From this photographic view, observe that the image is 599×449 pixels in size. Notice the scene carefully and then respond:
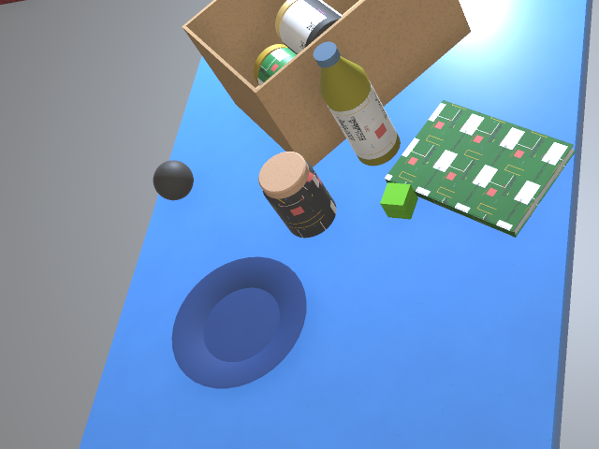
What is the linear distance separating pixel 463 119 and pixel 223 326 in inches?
16.08

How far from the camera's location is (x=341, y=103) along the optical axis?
1.33 m

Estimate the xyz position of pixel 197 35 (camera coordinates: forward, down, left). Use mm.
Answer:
(1492, -261, 141)

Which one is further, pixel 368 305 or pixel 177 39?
pixel 177 39

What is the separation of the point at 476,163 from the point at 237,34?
1.333 feet

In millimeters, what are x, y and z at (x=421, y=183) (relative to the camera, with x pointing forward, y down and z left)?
(1365, -51, -154)

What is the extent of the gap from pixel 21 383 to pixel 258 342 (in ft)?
4.54

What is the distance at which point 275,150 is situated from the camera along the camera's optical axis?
59.79 inches

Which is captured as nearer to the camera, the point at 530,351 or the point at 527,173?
the point at 530,351

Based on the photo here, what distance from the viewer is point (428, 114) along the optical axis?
4.734 feet

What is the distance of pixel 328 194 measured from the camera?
54.87 inches

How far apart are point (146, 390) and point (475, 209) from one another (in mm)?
472

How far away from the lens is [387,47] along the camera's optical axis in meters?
1.43

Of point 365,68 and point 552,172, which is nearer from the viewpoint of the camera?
point 552,172

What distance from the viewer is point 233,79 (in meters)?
1.42

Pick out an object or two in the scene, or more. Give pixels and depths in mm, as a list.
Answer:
- plate (239,323): 1370 mm
- ball (173,180): 1497 mm

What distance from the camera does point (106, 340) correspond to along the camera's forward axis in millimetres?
2532

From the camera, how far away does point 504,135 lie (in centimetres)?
135.5
